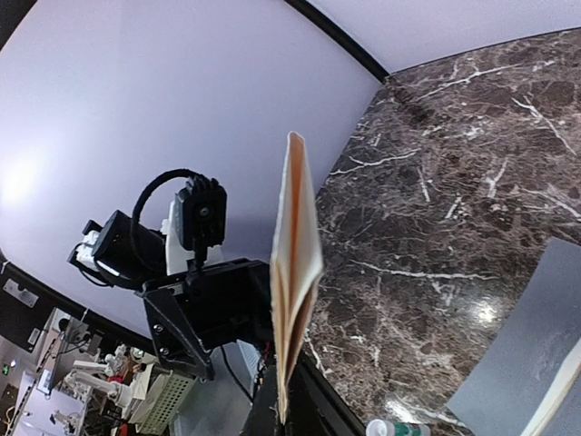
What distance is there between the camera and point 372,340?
40.6 centimetres

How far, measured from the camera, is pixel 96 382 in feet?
3.418

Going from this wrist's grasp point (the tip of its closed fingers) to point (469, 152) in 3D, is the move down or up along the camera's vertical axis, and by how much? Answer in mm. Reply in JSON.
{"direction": "up", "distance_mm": 157}

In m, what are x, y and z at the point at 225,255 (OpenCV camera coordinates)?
(-0.144, 0.094, 0.780)

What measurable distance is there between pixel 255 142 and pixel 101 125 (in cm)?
38.5

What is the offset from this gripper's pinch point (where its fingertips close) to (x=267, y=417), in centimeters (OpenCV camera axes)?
(-0.4, -0.5, -3.0)

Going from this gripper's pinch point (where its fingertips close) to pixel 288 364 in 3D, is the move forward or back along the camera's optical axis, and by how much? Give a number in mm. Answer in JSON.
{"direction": "back", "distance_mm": 18}

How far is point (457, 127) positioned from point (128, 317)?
2.815 ft

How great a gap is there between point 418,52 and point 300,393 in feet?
2.756

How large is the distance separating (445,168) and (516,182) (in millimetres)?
139

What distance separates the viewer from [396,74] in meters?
0.763

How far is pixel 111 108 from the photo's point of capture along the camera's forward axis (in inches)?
24.71

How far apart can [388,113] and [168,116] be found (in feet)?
1.733

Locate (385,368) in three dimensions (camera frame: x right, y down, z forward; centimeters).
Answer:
(13.5, 19.6, 36.0)

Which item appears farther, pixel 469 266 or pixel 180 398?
pixel 180 398

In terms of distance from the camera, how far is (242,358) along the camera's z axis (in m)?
0.654

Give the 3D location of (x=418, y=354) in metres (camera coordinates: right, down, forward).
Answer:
(0.168, 0.167, 0.332)

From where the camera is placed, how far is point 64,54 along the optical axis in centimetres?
55.4

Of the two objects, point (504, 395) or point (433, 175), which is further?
point (433, 175)

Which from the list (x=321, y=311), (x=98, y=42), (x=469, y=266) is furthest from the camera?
(x=98, y=42)

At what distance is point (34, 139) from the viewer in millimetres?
567

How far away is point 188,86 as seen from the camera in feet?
2.244

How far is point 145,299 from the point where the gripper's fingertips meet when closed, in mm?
151

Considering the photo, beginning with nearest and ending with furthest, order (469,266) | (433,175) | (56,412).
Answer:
1. (469,266)
2. (433,175)
3. (56,412)

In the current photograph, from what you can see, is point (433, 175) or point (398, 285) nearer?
point (398, 285)

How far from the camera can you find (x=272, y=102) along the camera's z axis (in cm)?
76.3

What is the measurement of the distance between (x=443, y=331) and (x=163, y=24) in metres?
0.844
